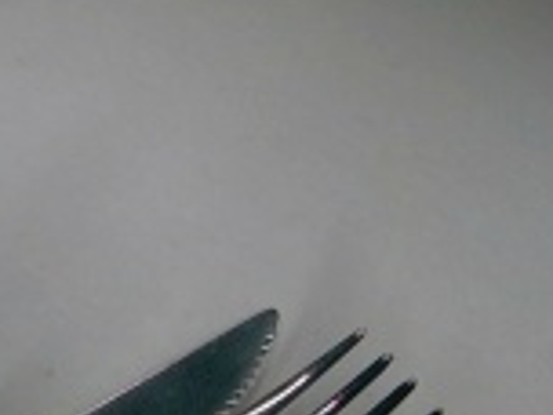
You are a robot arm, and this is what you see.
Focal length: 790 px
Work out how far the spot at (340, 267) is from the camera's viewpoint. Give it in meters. Close to 0.166 meters.
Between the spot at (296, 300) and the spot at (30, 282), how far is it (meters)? Around 0.051 meters, point to point.
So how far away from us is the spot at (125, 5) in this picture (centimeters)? Somewhere near 19.7 centimeters.
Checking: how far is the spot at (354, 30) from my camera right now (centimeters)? I'd estimate 21.6 centimeters.
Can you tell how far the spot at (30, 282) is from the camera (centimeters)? Somewhere near 14.2 centimeters.
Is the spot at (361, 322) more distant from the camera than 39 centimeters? nope
